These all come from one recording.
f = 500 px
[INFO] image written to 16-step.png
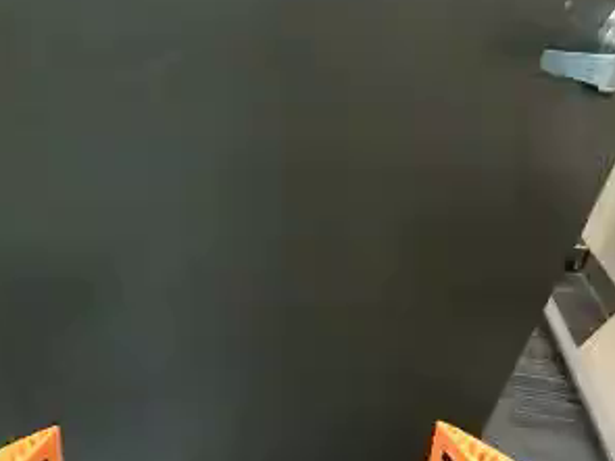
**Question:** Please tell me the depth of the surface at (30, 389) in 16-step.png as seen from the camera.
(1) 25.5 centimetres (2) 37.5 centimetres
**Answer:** 2

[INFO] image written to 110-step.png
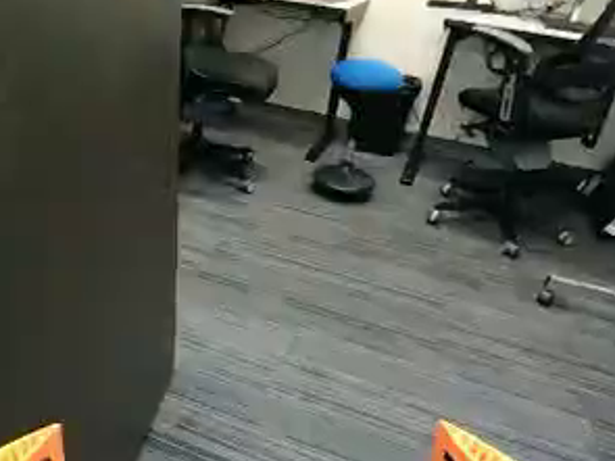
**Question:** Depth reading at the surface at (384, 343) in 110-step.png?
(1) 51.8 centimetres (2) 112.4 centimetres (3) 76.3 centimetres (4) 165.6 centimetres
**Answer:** 4

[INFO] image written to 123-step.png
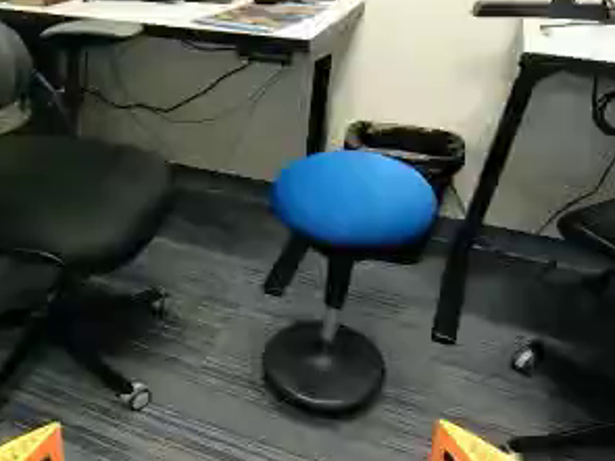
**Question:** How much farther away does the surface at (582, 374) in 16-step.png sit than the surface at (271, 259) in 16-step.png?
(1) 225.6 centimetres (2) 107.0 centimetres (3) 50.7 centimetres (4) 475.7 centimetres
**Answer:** 2

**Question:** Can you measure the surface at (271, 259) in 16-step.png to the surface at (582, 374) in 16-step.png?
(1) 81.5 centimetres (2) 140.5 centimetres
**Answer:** 2

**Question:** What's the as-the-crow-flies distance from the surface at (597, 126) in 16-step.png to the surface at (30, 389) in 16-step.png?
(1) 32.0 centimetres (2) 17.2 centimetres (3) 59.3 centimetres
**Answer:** 3

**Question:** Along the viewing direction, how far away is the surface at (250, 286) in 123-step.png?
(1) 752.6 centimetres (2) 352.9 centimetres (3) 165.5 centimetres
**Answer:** 3

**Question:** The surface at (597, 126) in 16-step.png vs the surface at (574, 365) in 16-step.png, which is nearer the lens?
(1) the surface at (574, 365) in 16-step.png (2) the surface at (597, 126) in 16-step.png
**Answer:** 2

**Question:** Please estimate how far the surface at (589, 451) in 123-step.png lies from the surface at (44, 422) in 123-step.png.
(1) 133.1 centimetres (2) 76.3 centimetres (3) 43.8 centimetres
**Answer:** 1

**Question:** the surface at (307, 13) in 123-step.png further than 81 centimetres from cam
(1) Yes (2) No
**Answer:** 1

